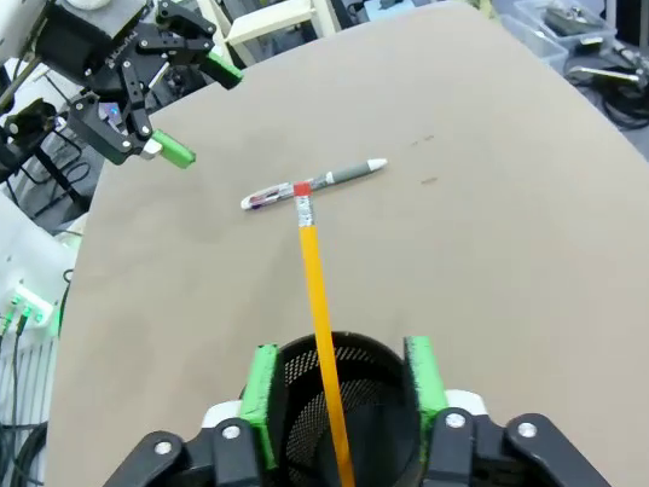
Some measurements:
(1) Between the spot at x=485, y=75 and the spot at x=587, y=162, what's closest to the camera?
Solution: The spot at x=587, y=162
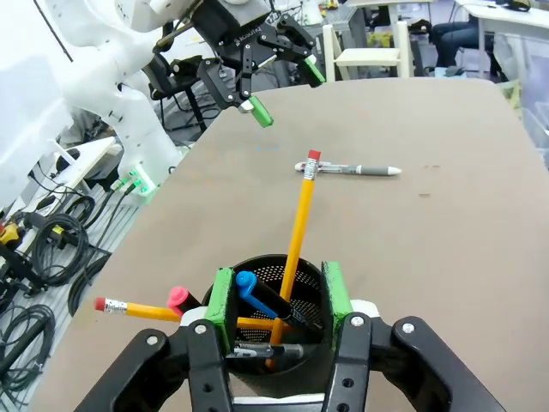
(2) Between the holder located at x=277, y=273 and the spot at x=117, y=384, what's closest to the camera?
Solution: The spot at x=117, y=384
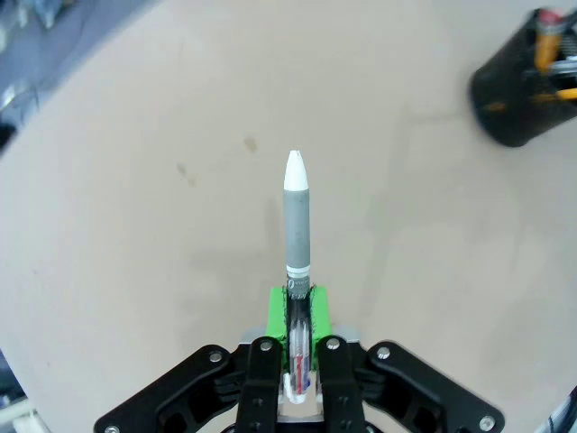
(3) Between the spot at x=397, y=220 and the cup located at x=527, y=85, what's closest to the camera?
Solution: The cup located at x=527, y=85
